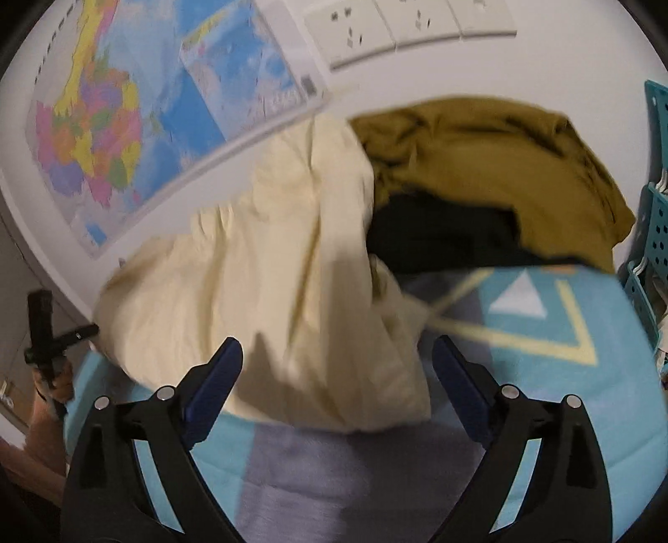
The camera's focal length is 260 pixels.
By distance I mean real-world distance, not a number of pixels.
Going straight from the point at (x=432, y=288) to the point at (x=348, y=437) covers five inches.
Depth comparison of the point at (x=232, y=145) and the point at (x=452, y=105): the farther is the point at (x=232, y=145).
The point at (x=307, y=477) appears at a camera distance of four inches.
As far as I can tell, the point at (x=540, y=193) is six inches from the camera.
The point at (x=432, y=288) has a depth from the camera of seven inches.
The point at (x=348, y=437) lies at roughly five inches from the camera.
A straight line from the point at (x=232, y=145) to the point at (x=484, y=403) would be sixteen inches long.
